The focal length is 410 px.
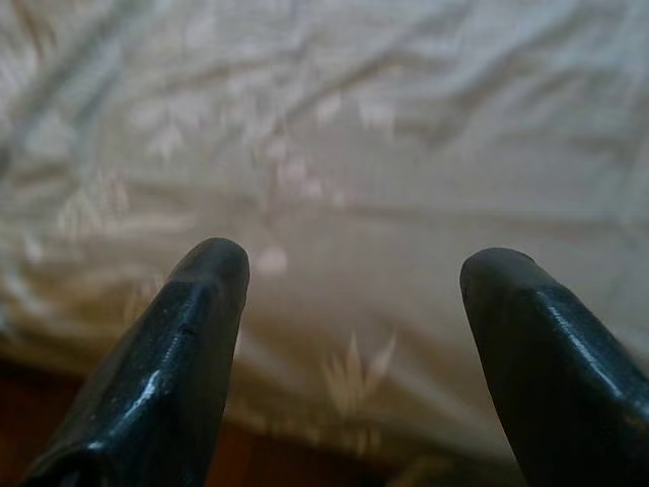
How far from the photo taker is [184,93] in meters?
0.34

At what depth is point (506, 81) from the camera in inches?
13.35

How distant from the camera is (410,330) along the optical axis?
0.26 metres

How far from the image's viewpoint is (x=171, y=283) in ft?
0.25

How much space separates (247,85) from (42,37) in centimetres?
19.7

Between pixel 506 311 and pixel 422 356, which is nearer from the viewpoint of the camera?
pixel 506 311

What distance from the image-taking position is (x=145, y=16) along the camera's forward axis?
1.243 feet

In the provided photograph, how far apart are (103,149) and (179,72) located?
9.4 centimetres

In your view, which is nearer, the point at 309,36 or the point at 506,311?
the point at 506,311

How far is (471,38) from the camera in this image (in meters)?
0.36

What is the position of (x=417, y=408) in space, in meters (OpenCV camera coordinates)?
(0.059, 0.105, 0.262)

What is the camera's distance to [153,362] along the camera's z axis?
2.26 inches

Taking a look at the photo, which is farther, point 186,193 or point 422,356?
point 186,193

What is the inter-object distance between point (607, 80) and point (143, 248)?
0.40m

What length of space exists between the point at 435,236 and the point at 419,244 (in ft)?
0.04

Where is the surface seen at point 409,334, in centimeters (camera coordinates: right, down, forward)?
(5.3, 5.7, 26.2)

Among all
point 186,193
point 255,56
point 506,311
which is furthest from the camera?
point 255,56

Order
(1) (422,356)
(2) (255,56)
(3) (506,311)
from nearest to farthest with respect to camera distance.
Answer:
(3) (506,311), (1) (422,356), (2) (255,56)

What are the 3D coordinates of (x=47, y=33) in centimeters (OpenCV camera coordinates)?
(-25.2, -19.2, 36.4)

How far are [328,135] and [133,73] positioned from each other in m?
0.18

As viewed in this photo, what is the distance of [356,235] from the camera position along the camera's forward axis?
28.5 cm

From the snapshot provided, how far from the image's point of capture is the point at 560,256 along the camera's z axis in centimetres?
27.4

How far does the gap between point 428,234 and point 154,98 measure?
0.25 m
